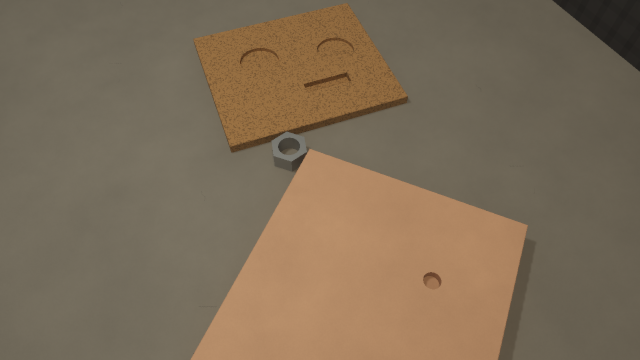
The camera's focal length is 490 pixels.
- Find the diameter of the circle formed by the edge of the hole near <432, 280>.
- 1.2 centimeters.
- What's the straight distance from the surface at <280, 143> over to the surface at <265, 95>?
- 5.6 centimeters.
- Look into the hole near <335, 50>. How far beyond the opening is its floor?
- 0.3 centimeters.
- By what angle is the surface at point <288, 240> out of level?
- 0 degrees.
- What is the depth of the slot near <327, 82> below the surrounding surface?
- 0.5 centimeters.
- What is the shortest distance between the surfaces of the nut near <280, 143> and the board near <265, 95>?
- 0.5 centimeters.
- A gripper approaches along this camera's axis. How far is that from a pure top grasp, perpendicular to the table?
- 34 degrees.
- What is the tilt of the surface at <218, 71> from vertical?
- 90 degrees.
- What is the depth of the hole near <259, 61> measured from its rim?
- 0.4 centimeters.
